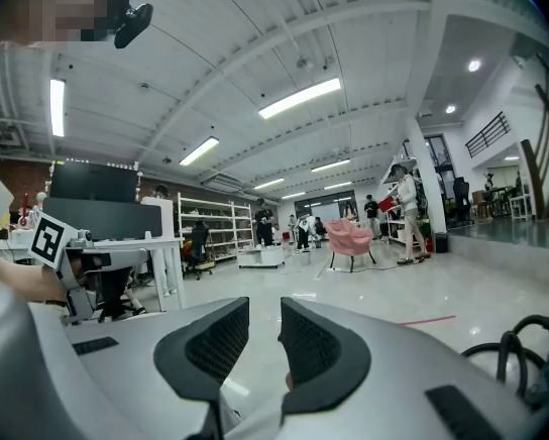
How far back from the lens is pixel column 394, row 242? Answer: It's roughly 3.90m from the lens.
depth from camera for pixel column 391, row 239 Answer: Its depth is about 4.34m.
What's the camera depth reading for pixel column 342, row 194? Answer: Looks like 5.13m.
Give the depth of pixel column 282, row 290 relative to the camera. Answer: I'd estimate 1.83m.
